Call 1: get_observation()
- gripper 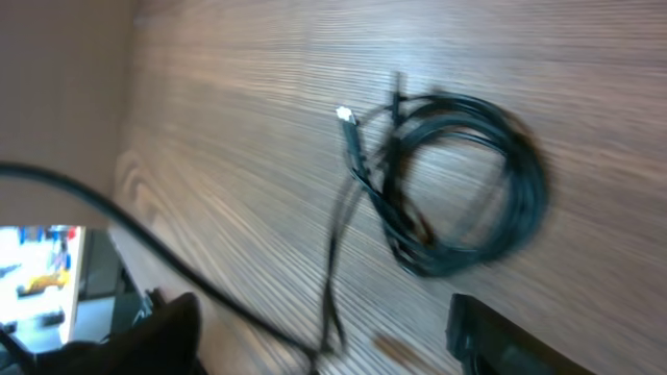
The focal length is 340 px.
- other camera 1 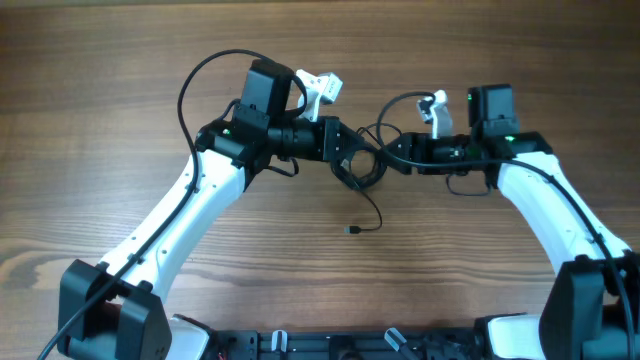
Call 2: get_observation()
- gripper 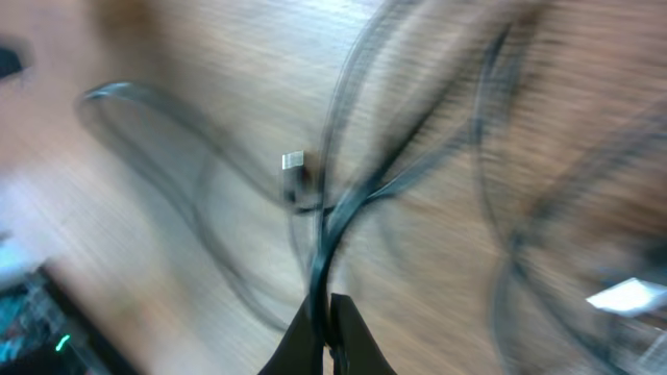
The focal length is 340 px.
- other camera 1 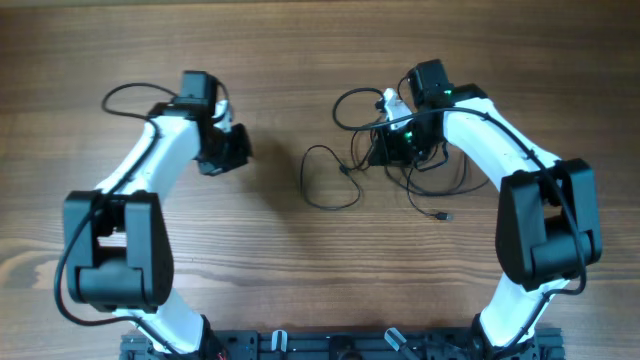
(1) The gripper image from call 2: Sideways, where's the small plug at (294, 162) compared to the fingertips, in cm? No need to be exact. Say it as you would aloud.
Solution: Two centimetres to the left
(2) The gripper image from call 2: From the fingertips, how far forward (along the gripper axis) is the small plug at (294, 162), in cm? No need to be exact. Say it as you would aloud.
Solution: Eight centimetres
